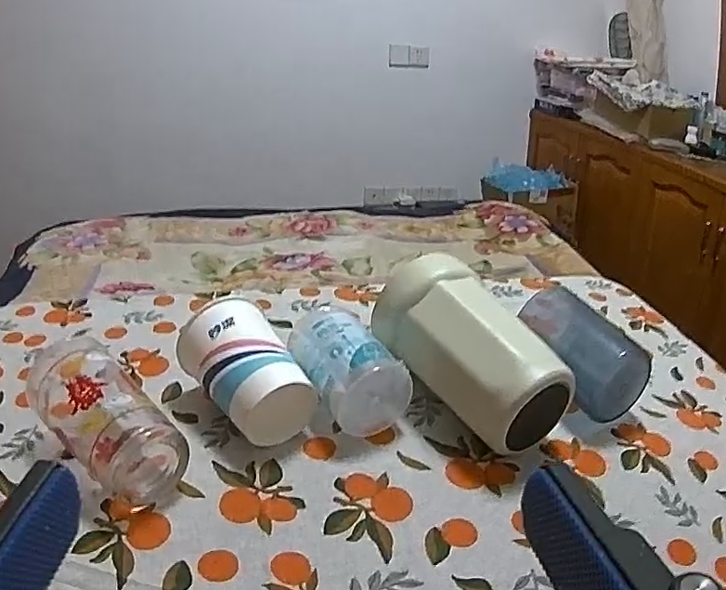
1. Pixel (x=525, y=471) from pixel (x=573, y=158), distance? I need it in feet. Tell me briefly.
They're about 6.9 ft apart.
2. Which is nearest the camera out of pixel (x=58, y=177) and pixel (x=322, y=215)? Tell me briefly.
Closer: pixel (x=322, y=215)
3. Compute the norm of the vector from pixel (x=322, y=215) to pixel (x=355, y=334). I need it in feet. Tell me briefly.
4.1 ft or so.
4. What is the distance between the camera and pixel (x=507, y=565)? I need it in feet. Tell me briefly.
Roughly 0.9 ft.
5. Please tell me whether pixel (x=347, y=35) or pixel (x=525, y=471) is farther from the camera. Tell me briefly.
That's pixel (x=347, y=35).
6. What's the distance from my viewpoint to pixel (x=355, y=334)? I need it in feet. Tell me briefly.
Close to 1.2 ft.
